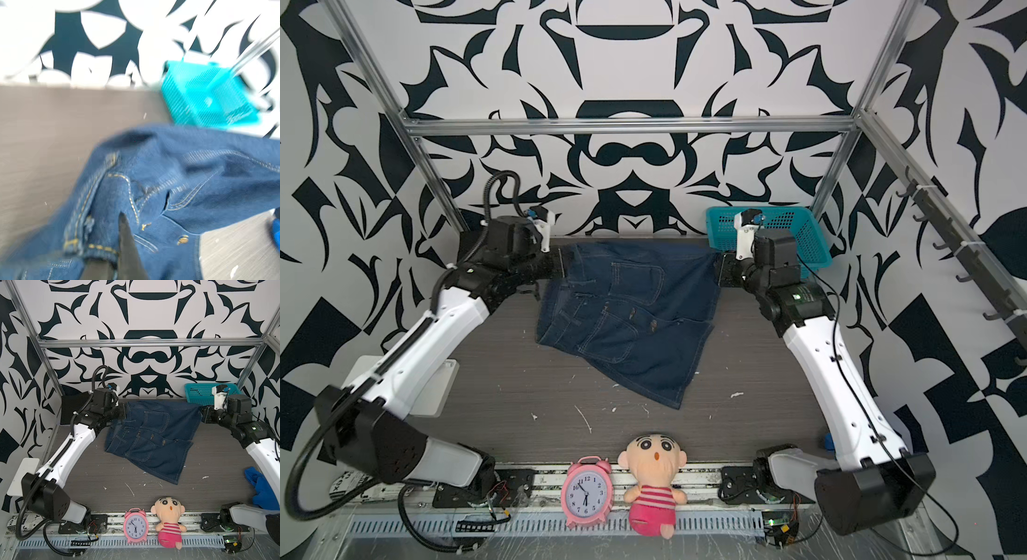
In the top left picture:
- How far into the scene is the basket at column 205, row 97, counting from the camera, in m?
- Around 0.771 m.
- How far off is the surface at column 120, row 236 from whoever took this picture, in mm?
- Around 75 mm.
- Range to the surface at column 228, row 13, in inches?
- Around 20.2 in.
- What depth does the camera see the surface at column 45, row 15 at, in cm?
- Around 29.8 cm.
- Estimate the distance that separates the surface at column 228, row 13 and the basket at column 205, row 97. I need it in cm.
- Around 31.1 cm.
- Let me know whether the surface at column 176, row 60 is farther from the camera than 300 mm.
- Yes.
